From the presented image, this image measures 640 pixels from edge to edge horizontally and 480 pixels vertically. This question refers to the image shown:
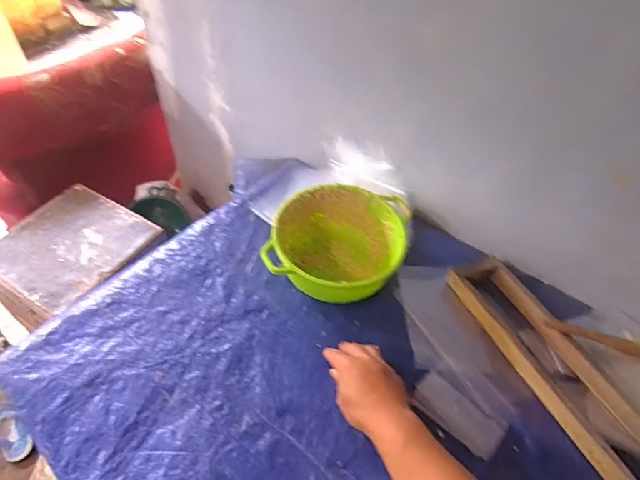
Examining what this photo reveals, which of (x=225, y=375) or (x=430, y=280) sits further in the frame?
(x=430, y=280)

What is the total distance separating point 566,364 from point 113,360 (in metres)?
0.66

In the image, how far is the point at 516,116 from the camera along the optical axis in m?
0.64

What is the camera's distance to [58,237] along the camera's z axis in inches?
35.93

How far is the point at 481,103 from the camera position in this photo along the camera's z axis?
0.67 metres

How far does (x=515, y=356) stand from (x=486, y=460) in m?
0.17

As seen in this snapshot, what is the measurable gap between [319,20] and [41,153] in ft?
3.06

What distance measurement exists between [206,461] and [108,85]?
1080 mm

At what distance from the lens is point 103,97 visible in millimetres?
1169

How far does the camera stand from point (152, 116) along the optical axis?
4.277ft

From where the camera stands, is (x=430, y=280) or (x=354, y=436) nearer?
(x=354, y=436)

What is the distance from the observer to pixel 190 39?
0.98 meters

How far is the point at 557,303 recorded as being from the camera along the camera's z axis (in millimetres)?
720

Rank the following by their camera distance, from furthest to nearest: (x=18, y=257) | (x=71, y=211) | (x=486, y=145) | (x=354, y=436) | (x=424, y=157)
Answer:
(x=71, y=211) → (x=18, y=257) → (x=424, y=157) → (x=486, y=145) → (x=354, y=436)

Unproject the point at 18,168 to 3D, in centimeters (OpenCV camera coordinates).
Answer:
(-88.6, -21.0, 115.7)

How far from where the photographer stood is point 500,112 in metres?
0.66

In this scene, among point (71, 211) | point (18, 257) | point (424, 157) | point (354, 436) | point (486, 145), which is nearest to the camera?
point (354, 436)

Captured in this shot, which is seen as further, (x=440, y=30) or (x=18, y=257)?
(x=18, y=257)

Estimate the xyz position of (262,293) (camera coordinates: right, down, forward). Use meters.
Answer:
(-0.097, 0.090, 0.684)

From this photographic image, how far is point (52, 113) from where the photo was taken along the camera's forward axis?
3.616 feet

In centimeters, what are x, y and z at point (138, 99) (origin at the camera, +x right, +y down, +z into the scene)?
(-56.1, -43.2, 124.1)

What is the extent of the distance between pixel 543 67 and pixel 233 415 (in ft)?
2.10

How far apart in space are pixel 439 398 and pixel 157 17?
1.06 metres
